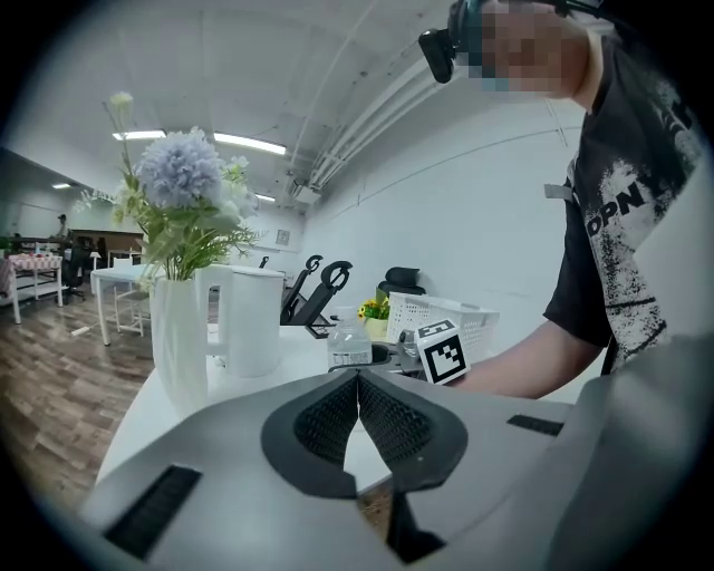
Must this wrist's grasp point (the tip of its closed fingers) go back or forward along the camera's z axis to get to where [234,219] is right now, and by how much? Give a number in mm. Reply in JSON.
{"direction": "forward", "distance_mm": 32}

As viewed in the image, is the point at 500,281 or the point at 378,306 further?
the point at 500,281

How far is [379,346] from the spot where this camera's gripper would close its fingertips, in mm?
182

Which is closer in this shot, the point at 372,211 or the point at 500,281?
the point at 500,281

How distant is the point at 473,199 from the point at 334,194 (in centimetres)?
338.1

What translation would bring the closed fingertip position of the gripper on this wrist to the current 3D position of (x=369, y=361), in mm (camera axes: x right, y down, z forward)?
(11, 53, 118)

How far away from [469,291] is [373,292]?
1140 mm

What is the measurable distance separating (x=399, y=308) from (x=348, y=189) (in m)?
3.178

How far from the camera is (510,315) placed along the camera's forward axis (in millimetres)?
786

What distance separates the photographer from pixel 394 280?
1.503 meters

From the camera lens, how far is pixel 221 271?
0.258 m

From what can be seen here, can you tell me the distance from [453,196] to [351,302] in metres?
1.808

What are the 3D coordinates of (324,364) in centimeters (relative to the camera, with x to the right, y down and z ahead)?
(-9.0, 21.3, 43.9)

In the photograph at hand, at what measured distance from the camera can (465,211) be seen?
3.539 ft

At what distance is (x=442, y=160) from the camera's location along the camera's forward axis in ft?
4.077

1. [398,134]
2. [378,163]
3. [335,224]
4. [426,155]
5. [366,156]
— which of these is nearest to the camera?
[426,155]

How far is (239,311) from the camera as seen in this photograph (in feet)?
0.931

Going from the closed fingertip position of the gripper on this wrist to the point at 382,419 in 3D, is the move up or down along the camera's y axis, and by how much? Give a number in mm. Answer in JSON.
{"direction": "down", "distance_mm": 19}

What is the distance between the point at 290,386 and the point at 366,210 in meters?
2.544

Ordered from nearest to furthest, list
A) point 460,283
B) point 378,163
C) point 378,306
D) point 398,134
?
point 378,306 < point 460,283 < point 398,134 < point 378,163

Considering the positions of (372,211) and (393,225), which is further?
(372,211)

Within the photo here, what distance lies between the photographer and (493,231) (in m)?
0.902

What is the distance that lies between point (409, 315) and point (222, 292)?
0.454 m

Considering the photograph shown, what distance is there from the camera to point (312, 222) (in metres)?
5.110

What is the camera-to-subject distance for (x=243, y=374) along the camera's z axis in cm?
29.9

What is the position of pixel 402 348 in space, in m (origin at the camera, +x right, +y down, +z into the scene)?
(0.070, 0.095, 0.248)

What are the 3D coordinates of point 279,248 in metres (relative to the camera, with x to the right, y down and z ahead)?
(-2.878, -1.458, 5.883)
